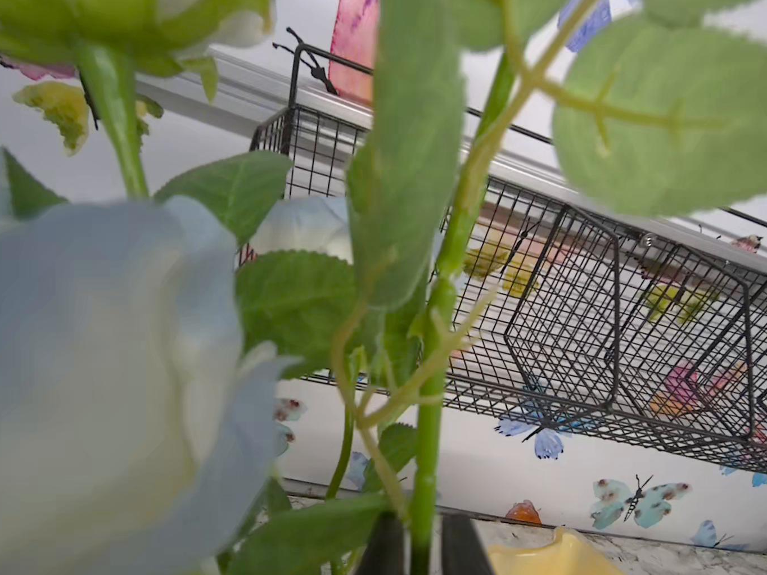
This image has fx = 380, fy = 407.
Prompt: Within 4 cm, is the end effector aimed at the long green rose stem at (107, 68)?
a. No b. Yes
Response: a.

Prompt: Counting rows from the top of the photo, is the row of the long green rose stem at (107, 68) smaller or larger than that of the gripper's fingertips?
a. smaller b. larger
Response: a.

